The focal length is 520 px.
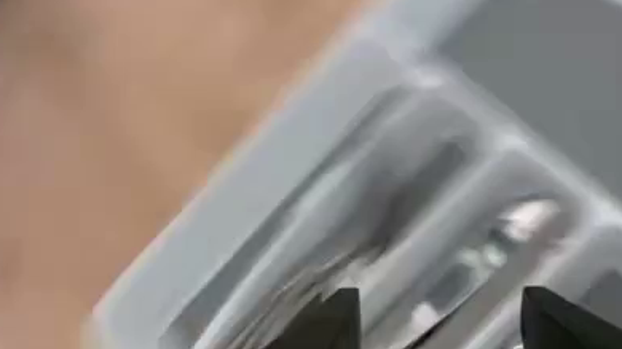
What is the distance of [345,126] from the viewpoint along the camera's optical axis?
1.103 feet

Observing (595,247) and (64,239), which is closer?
(595,247)

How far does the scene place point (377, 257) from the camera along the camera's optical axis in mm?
270

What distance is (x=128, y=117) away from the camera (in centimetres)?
45.1

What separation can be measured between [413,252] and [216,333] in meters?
0.14

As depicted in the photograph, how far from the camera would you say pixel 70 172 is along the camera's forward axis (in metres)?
0.46

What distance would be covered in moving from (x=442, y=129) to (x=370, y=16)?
0.258 ft

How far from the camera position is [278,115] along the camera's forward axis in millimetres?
314

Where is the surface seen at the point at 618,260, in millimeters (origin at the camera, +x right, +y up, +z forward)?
(137, -38, 211)

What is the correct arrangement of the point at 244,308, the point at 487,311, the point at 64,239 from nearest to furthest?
the point at 487,311
the point at 244,308
the point at 64,239

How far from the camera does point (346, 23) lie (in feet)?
1.22

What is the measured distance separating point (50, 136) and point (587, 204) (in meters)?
0.45

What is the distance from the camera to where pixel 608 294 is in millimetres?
215

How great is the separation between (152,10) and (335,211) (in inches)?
11.42

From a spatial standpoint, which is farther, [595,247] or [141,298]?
[141,298]

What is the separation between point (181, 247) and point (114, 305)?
0.05 m

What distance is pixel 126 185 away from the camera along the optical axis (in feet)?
1.39

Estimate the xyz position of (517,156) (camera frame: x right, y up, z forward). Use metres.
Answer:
(0.097, 0.009, 0.232)

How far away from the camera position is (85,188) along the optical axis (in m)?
0.45

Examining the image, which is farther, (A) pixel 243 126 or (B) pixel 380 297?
(A) pixel 243 126

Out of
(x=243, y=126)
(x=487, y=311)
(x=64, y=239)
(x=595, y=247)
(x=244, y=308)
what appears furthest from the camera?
(x=64, y=239)

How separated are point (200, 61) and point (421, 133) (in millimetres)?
214

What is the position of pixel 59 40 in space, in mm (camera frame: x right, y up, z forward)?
(-236, 126, 543)
